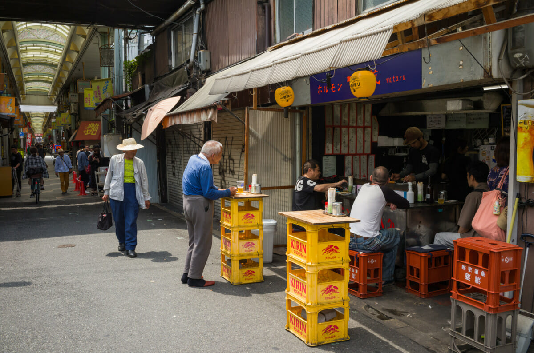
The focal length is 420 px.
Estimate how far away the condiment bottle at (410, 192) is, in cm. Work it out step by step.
Opposite edges: (410, 181), (410, 203)
Physical size ~ 33.6 cm
Size in the image = 203 - 181 = 22 px
Distance from the camera = focal length * physical size / size in the image = 420 * 33.6 / 22 = 641.5 cm
